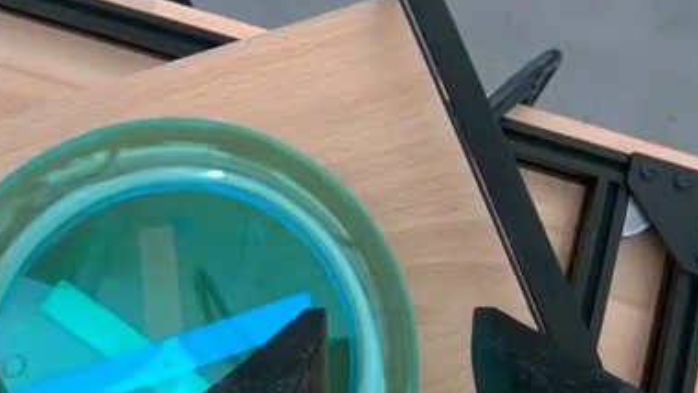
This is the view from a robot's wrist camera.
The surface at [472, 127] closer than the surface at [623, 327]? Return a boolean.
True

Quick one: depth of the surface at [425, 129]?
About 22.0 centimetres

How much more distant from the viewpoint is the surface at [682, 8] than the surface at [627, 254]?
About 100.8 centimetres

what is distance of the surface at [384, 186] to the camera
About 21.3 centimetres

Estimate the distance that separates the surface at [425, 129] and the surface at [574, 169].
About 17.3 centimetres

Say the depth of the surface at [574, 169].
About 35.6 centimetres

